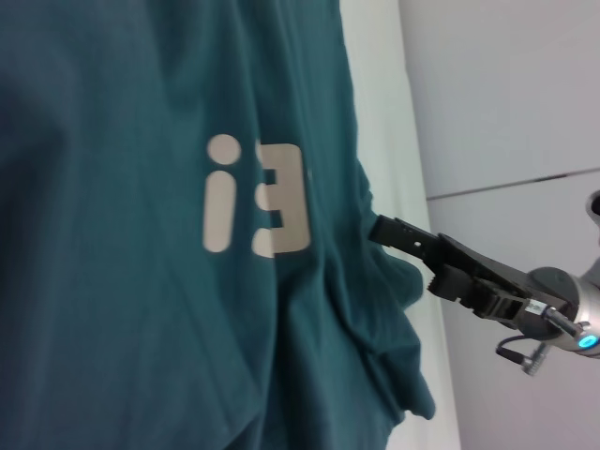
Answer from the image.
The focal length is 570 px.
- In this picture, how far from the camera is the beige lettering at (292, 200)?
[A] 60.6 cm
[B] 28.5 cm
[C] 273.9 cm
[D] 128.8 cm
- [B]
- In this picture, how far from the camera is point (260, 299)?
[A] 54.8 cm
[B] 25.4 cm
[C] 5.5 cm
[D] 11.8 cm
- [B]
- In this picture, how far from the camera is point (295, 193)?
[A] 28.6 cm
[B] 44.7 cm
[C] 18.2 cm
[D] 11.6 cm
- [A]
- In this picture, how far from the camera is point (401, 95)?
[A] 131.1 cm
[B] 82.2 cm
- [B]
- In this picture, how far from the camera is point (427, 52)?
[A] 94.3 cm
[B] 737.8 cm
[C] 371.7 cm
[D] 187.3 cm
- [A]
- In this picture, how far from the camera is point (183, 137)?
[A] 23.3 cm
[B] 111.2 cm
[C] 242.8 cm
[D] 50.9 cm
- [A]
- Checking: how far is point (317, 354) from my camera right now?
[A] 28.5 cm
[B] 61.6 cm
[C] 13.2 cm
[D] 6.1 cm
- [A]
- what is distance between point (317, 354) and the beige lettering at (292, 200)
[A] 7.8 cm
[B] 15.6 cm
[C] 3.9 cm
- [A]
